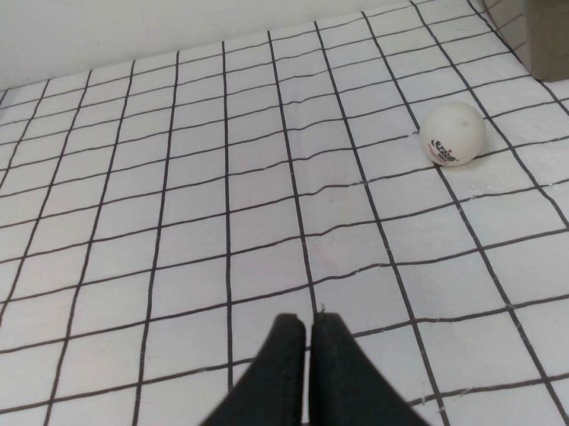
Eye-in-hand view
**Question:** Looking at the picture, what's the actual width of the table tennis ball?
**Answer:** Close to 4cm.

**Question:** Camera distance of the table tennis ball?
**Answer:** 32cm or so.

